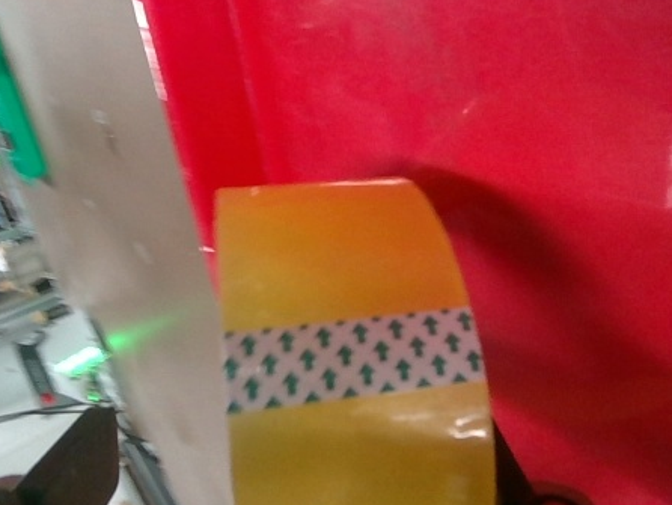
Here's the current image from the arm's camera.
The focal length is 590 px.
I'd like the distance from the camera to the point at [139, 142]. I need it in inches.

16.1 inches

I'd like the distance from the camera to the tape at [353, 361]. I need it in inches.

4.4 inches

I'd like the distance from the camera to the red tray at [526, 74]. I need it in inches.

4.9 inches

